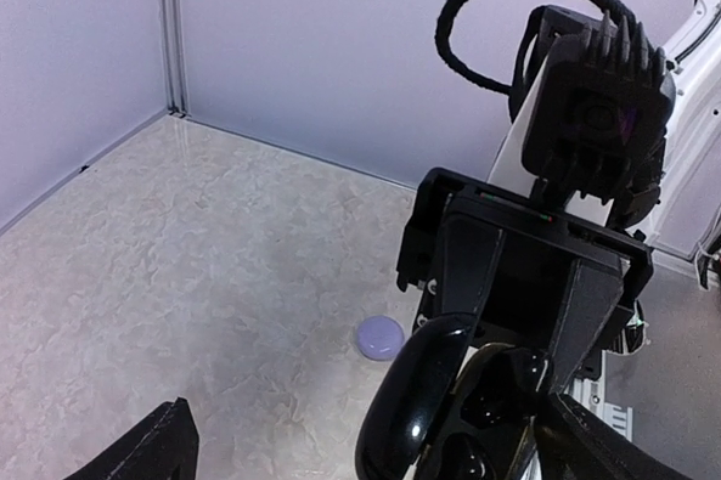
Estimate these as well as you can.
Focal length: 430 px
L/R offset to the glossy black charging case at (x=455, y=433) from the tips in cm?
About 2.2 centimetres right, I think.
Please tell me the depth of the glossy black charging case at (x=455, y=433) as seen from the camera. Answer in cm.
Close to 9.5 centimetres.
